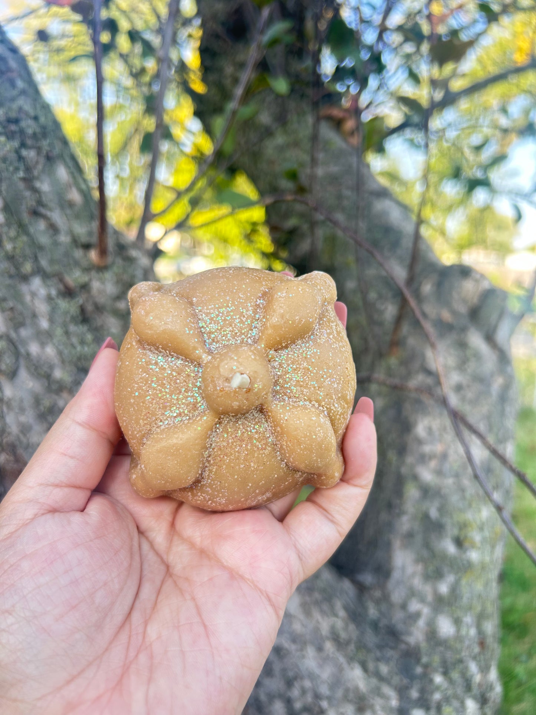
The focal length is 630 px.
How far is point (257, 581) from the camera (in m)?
0.20
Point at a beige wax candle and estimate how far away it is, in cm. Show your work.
Pixel: (235, 387)
Opposite edges: (158, 495), (316, 272)
Apparent span = sqrt((316 - 158)**2 + (495 - 272)**2) = 273 px
Actual span ~ 8.3 cm
Depth = focal length * actual span / apparent span = 630 * 8.3 / 273 = 19.2 cm
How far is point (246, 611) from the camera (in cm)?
19.0
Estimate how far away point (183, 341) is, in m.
0.19
